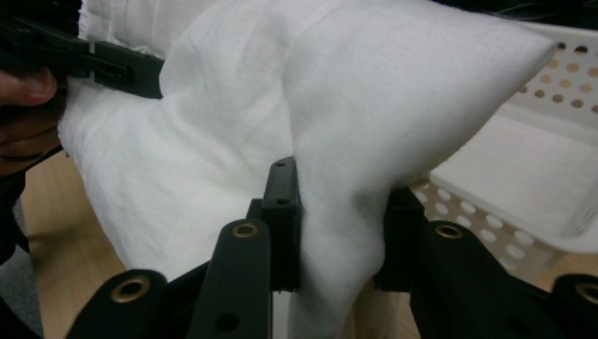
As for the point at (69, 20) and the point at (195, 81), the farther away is the point at (69, 20).
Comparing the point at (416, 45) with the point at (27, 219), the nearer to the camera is the point at (416, 45).
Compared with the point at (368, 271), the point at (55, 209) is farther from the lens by 29 cm.
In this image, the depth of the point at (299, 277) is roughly 8 cm.
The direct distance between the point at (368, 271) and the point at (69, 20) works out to 24 cm.
